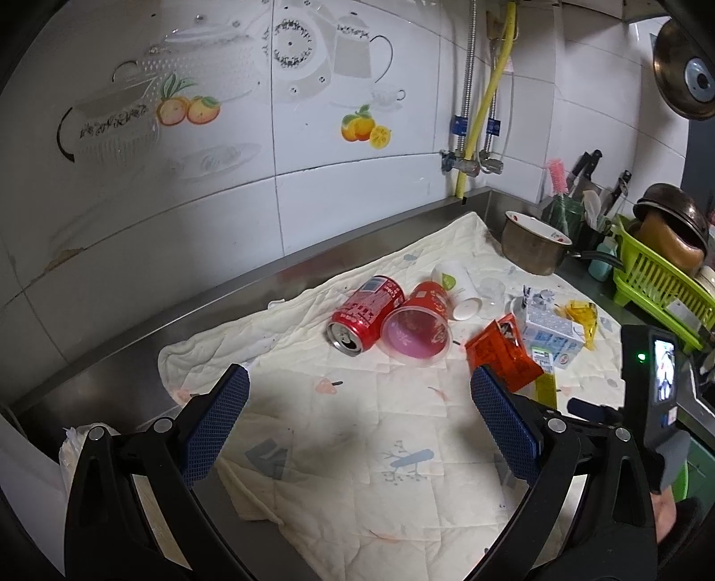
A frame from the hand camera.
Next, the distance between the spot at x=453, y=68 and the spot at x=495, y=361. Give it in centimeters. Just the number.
53.7
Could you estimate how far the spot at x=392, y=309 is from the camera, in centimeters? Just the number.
37.3
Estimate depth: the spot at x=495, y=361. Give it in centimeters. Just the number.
30.8
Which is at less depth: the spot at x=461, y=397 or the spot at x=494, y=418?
spot at x=494, y=418
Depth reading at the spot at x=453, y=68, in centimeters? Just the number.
39.5
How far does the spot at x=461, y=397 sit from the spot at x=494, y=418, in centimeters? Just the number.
25.5
